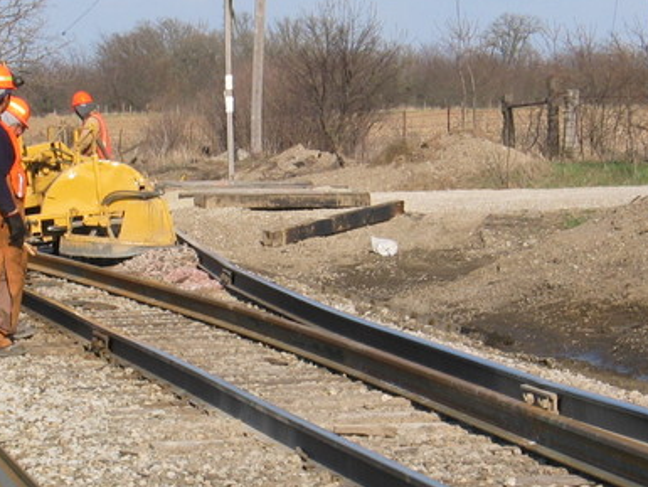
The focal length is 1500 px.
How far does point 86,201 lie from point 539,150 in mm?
19489

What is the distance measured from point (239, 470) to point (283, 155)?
2980 cm

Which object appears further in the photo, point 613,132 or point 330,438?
point 613,132

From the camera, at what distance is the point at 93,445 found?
8100 mm

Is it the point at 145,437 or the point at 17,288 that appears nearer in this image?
the point at 145,437

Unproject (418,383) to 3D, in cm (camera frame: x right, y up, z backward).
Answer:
(60, -89, -959)

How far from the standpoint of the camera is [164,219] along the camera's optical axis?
1761cm

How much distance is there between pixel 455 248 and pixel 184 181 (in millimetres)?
15737

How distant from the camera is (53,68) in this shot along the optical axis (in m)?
61.9

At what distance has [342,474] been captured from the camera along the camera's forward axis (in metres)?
7.28

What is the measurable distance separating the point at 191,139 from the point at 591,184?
20740 mm

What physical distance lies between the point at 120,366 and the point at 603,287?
5807 mm

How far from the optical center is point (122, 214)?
1743 cm

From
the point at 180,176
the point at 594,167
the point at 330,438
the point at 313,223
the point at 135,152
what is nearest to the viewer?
the point at 330,438

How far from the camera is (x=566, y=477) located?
7.30m

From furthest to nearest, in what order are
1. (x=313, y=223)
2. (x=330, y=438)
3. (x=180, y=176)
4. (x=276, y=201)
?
(x=180, y=176)
(x=276, y=201)
(x=313, y=223)
(x=330, y=438)

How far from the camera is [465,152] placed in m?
32.9

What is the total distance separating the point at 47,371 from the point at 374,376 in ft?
7.70

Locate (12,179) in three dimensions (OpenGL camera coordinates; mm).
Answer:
(-2360, 487, -11320)

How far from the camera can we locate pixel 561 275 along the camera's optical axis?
50.7ft

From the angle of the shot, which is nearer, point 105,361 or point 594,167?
point 105,361

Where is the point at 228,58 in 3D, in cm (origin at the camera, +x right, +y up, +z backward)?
(-205, 393, -3216)

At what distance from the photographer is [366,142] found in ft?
135
